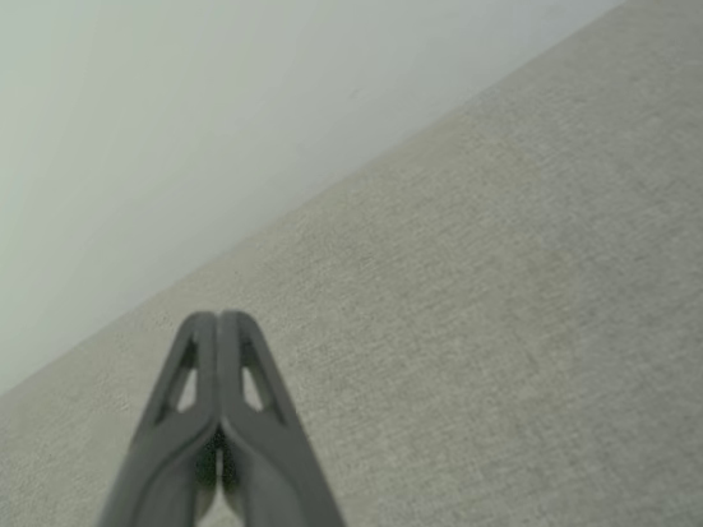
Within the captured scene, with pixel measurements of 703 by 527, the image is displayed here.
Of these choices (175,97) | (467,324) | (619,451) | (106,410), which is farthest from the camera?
(175,97)

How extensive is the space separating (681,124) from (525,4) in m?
0.352

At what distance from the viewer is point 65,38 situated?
535mm

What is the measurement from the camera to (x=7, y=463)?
388 millimetres

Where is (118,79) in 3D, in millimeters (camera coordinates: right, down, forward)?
(-215, -173, 561)

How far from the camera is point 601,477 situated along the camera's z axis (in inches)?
7.59

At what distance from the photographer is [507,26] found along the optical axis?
1.980ft

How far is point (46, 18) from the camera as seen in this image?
1.715 ft

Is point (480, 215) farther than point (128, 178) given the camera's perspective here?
No

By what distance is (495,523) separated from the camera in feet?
0.643

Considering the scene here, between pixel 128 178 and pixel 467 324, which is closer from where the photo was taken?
pixel 467 324

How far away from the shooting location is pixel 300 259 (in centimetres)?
37.8

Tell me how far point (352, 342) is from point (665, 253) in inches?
4.79

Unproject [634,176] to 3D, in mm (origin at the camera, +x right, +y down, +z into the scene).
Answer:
(110, -34, 279)

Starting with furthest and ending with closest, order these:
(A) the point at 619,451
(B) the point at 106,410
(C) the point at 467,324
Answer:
(B) the point at 106,410
(C) the point at 467,324
(A) the point at 619,451

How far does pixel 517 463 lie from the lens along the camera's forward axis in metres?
0.207

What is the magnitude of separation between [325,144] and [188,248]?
18.2 cm

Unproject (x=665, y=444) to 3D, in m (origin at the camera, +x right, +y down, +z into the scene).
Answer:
(0.085, 0.051, 0.192)

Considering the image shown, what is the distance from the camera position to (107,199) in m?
0.622

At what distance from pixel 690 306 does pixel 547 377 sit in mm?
47

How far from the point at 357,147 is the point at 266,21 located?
15.0 cm

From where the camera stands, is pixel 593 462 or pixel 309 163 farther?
pixel 309 163

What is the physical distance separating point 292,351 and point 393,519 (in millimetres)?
114
